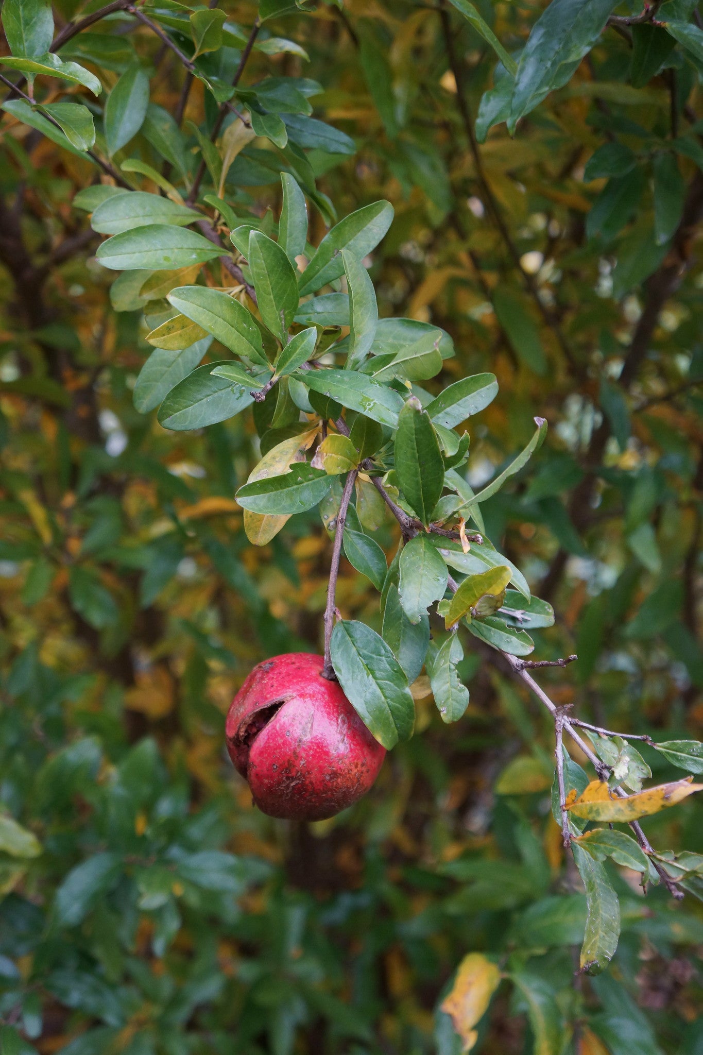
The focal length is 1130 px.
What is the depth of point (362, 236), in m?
0.528
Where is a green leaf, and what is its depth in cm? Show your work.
Position in the image: (373, 682)
Edge pixels: (343, 620), (401, 739)
Size in the image = sqrt((401 - 343)**2 + (739 - 620)**2) = 132 px
Real size ~ 5.4 cm
Distance = focal length * real size / size in the image = 1130 * 5.4 / 132 = 46.2 cm
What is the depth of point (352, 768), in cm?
47.5
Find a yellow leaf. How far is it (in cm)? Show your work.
Position in the image: (274, 468)
Edge pixels: (252, 543), (298, 432)
Size in the image = sqrt((298 - 252)**2 + (543 - 432)**2) = 120 px
Real size ~ 5.3 cm
Distance = focal length * real size / size in the image = 1130 * 5.3 / 120 = 49.9 cm
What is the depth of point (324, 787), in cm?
47.1
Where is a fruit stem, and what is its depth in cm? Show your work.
Position in the image: (333, 575)
Edge pixels: (325, 676), (352, 470)
Size in the image = sqrt((352 - 325)**2 + (676 - 470)**2) = 208 px
Real size ~ 8.6 cm
Distance = focal length * real size / size in the image = 1130 * 8.6 / 208 = 46.7 cm
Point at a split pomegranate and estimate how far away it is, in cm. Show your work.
Position in the image: (299, 741)
Edge pixels: (259, 665), (339, 810)
Size in the image = sqrt((339 - 259)**2 + (810 - 665)**2) = 166 px
Real size ~ 7.0 cm
Distance = focal length * real size / size in the image = 1130 * 7.0 / 166 = 47.7 cm
